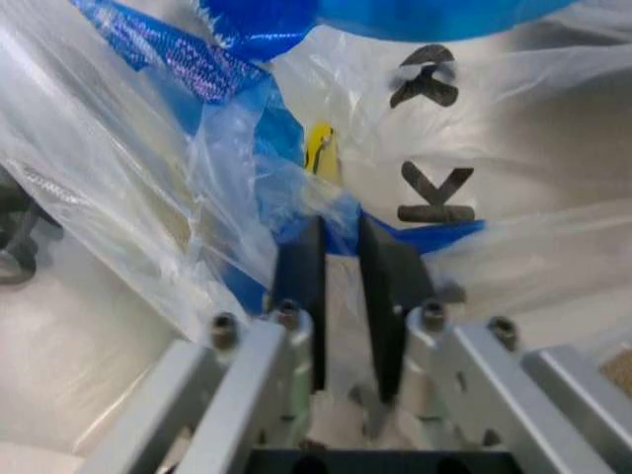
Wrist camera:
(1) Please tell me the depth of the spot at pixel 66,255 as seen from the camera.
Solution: about 17.0 centimeters
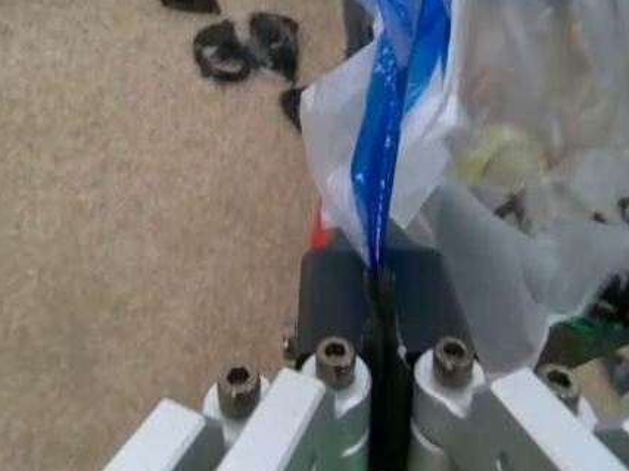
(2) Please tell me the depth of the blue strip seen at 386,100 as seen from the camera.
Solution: about 12.3 centimeters
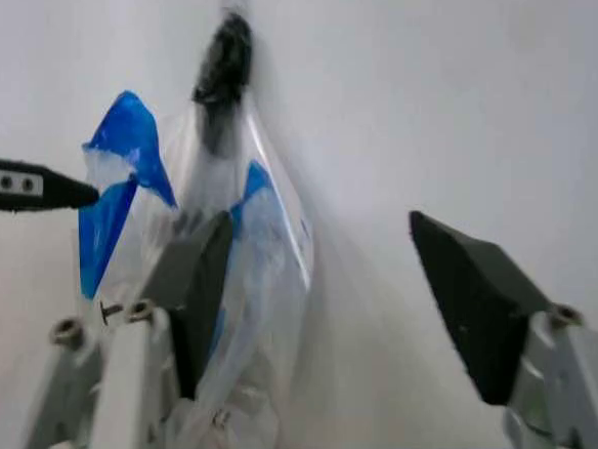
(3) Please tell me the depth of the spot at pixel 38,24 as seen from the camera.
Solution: about 45.6 centimeters
